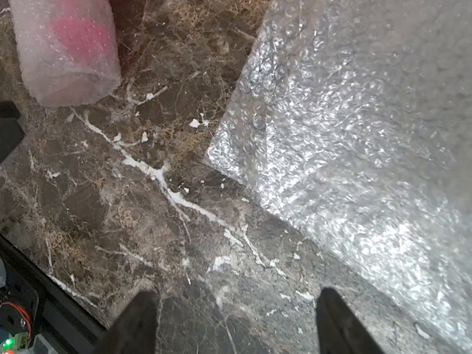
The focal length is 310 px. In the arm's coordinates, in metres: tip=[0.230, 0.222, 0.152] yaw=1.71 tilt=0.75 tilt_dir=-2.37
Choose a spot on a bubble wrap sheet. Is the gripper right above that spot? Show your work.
Bubble wrap sheet: at (449, 122)
Going straight down, the gripper lands at: (331, 232)
Gap right in the image ≈ 0.070 m
Gap up in the image ≈ 0.065 m
Image right, in the arm's axes = (cos(yaw), sin(yaw)) = (cos(1.71), sin(1.71)) = (-0.139, 0.990)
Image up, in the arm's axes = (-sin(yaw), cos(yaw)) = (-0.990, -0.139)
Move = gap right × image right + gap up × image up = 0.070 × (-0.139, 0.990) + 0.065 × (-0.990, -0.139) = (-0.074, 0.060) m
Goal = tip + move = (0.230, 0.222) + (-0.074, 0.060) = (0.156, 0.282) m
Distance to move = √((-0.074)² + 0.060²) = 0.095 m
Lined up (within 0.02 m)? 0.095 ≥ 0.02, so no
